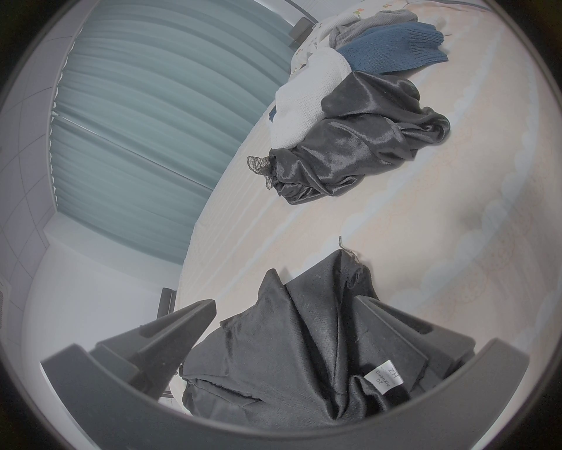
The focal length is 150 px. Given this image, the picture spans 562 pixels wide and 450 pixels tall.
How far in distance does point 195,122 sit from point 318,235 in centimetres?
148.3

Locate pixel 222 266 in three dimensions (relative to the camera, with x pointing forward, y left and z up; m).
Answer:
(0.361, 0.146, -0.104)

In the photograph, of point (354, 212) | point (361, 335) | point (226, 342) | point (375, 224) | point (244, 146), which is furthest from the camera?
point (244, 146)

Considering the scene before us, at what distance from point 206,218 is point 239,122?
910 millimetres

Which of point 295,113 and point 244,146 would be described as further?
point 244,146

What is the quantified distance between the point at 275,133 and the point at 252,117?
4.218ft

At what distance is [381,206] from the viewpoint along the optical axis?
0.379ft

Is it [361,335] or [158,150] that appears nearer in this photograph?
[361,335]

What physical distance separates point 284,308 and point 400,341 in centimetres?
11.7

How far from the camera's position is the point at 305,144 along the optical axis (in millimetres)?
175

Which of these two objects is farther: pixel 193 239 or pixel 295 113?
pixel 193 239

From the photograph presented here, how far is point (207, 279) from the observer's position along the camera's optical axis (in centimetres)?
43.3

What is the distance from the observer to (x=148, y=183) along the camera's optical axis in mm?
1248

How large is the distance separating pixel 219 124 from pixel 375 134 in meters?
1.44

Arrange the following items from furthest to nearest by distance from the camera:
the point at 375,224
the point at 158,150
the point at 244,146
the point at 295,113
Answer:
the point at 158,150
the point at 244,146
the point at 295,113
the point at 375,224

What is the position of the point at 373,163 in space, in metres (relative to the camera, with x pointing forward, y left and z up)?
(0.118, -0.084, 0.056)

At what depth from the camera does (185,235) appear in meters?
1.85

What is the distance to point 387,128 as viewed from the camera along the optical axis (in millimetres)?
95

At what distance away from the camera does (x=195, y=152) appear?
4.025 ft

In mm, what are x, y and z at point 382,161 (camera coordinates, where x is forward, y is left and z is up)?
(113, -90, 56)

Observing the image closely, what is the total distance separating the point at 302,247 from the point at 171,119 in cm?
155.4

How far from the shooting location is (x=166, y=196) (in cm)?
141.6

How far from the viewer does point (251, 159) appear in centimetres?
20.5
